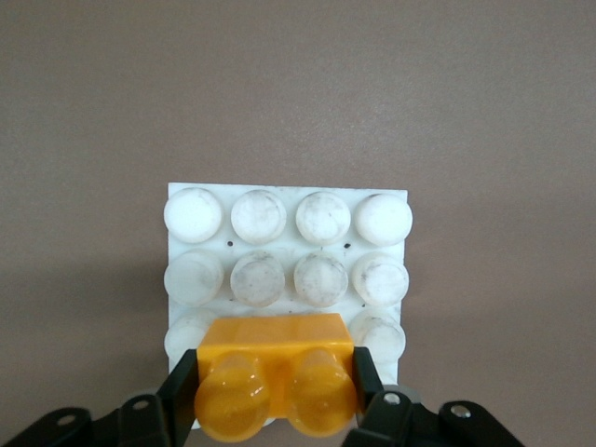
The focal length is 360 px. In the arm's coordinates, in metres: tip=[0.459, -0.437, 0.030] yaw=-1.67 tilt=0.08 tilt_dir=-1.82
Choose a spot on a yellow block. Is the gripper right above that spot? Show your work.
Yellow block: pixel (276, 376)
Spot straight below the gripper: (278, 364)
Offset right in the picture ~ -0.001 m
Offset up in the picture ~ 0.004 m
Picture right, in the arm's axes = (cos(yaw), sin(yaw)) = (cos(-1.67), sin(-1.67)) = (-0.099, -0.995)
Picture up, in the arm's axes = (-sin(yaw), cos(yaw)) = (0.995, -0.099)
Move = offset right * picture right + offset up * picture up = -0.001 * (-0.099, -0.995) + 0.004 * (0.995, -0.099) = (0.004, 0.001) m
Target = tip + move = (0.459, -0.437) + (0.004, 0.001) = (0.463, -0.436) m
Length of the move = sqrt(0.004**2 + 0.001**2) = 0.004 m
Lined up (within 0.02 m)? 0.004 < 0.02, so yes
